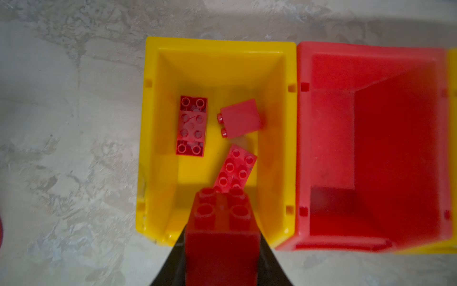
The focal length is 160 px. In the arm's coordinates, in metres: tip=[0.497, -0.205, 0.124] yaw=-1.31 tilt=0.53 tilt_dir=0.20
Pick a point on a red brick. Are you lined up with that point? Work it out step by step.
Red brick: pixel (222, 230)
Going straight down, the gripper lands at: (220, 229)
Error right in the picture ≈ -0.001 m
Error up in the picture ≈ 0.014 m
Picture right, in the arm's axes = (cos(yaw), sin(yaw)) = (cos(-1.31), sin(-1.31)) = (0.258, -0.966)
Picture up, in the arm's axes = (-sin(yaw), cos(yaw)) = (0.966, 0.258)
Move = error right · picture right + error up · picture up = -0.001 · (0.258, -0.966) + 0.014 · (0.966, 0.258) = (0.013, 0.005) m
Target = tip + move = (0.497, -0.205) + (0.013, 0.005) = (0.510, -0.200) m
Length of the move = √(0.013² + 0.005²) = 0.014 m
Lined up (within 0.02 m)? 0.014 < 0.02, so yes
